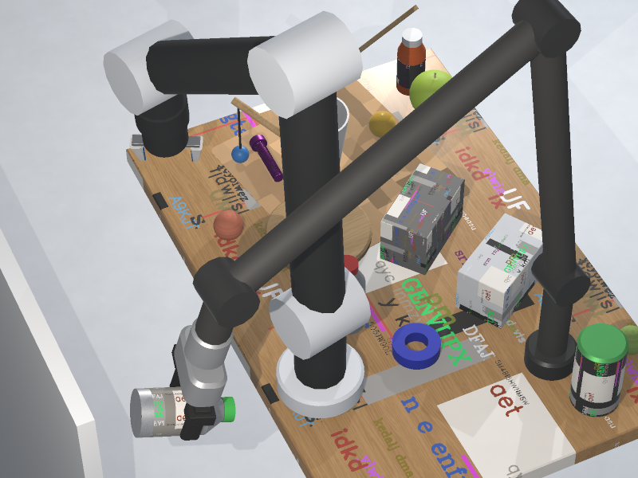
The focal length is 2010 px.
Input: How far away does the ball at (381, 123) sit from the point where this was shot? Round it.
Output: 296cm
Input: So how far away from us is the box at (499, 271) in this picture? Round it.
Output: 272cm
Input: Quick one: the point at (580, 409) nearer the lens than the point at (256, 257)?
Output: No
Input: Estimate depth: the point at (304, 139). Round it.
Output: 231cm
